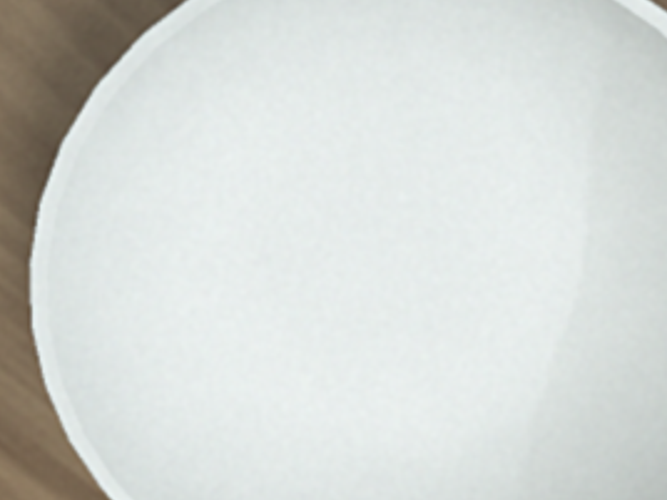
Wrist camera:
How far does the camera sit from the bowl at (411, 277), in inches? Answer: 10.7 inches
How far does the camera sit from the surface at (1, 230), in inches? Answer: 10.7 inches
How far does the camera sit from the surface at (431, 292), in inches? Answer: 10.7 inches
